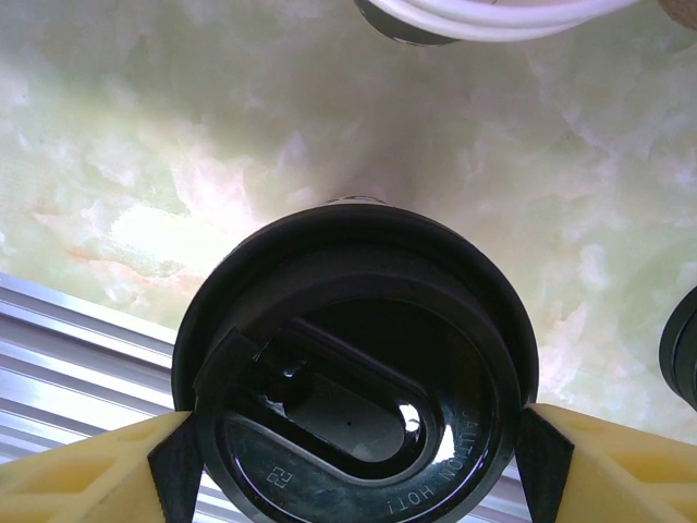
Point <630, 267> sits 0.21 meters from the camera.
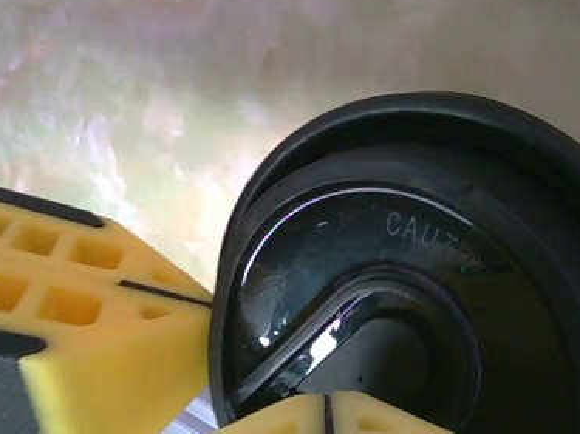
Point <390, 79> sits 0.22 meters from the camera.
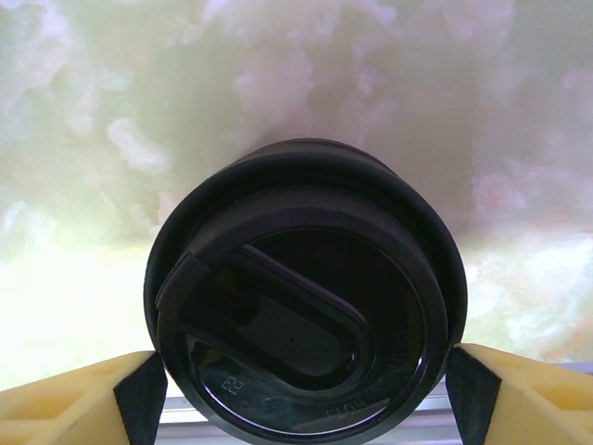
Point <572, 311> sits 0.15 meters from the camera.
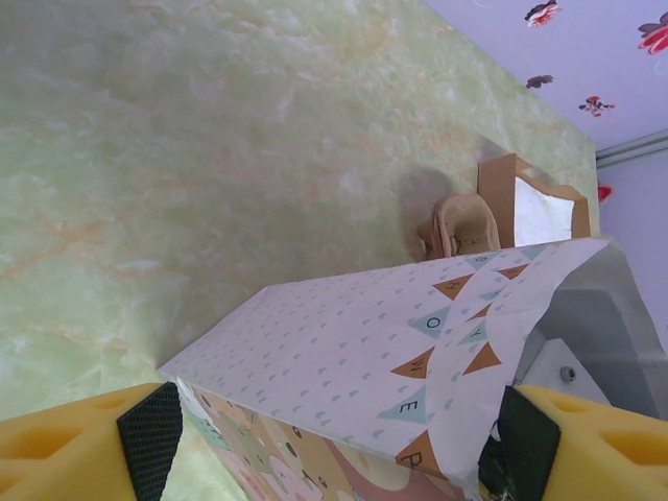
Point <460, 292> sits 0.16 meters from the camera.
